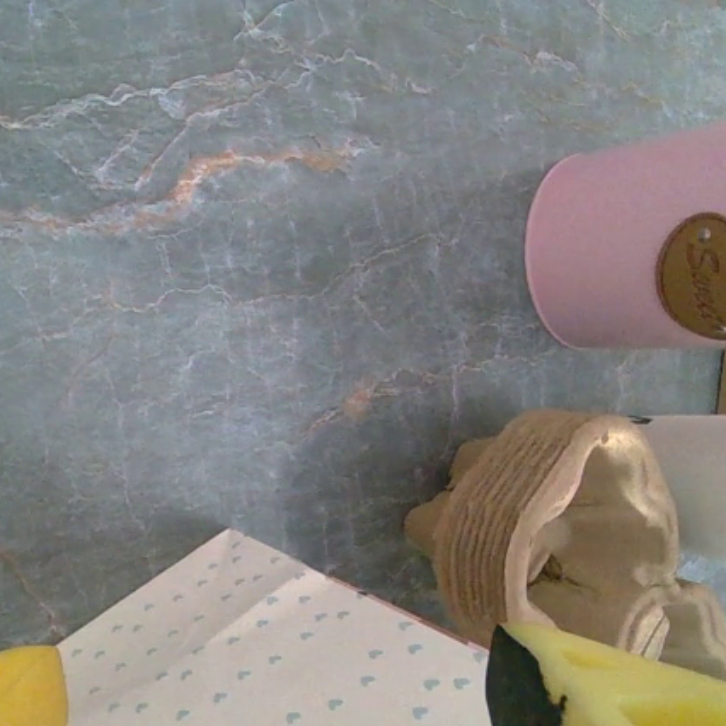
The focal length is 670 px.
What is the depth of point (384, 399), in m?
0.298
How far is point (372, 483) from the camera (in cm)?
29.7
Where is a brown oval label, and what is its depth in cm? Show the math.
Location: (708, 271)
Opposite edges: (710, 213), (710, 338)
Size in pixels = 338 − 213 = 125 px
Actual size ≈ 5.4 cm
Depth = focal length × actual size / size in pixels = 670 × 5.4 / 125 = 28.9 cm
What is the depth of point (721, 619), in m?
0.326
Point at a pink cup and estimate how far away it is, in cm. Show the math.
Location: (677, 239)
Opposite edges: (672, 135), (672, 346)
Size in pixels = 346 − 135 = 211 px
Actual size ≈ 9.5 cm
Depth = focal length × actual size / size in pixels = 670 × 9.5 / 211 = 30.2 cm
